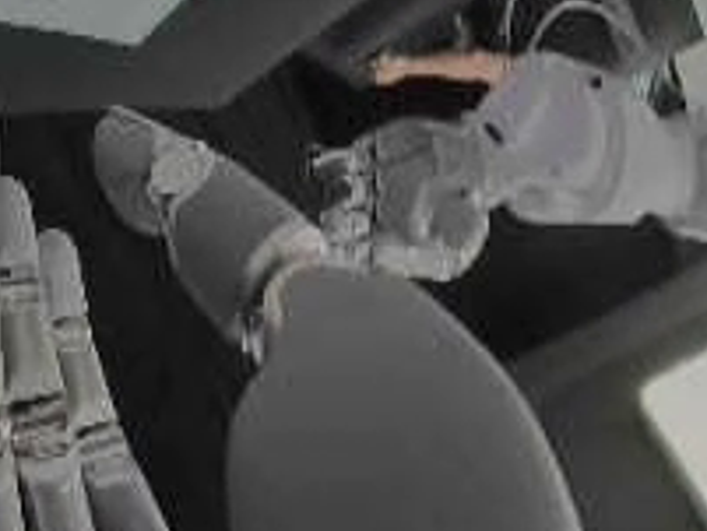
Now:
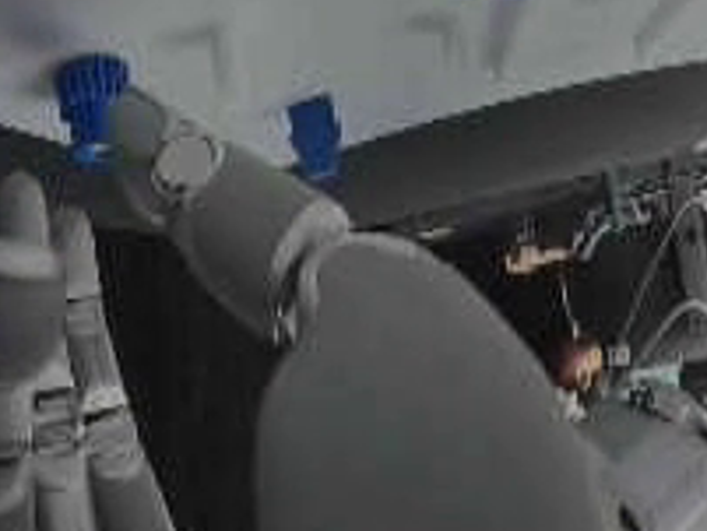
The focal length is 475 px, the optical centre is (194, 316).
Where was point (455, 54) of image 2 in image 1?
out of view
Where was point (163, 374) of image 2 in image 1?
[161, 255]
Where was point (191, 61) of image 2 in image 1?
out of view
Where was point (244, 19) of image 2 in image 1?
out of view
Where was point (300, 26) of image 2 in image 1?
out of view
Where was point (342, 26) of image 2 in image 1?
out of view
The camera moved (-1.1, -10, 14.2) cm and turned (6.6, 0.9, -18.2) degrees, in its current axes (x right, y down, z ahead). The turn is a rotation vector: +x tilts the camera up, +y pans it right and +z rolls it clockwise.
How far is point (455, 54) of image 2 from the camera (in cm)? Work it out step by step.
Match in image 1: out of view, so can't triangulate
Depth ~ 14.9 cm
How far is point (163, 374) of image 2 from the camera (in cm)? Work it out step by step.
Match in image 1: (161, 255)
Lens distortion: too large to triangulate
Depth ~ 91.1 cm
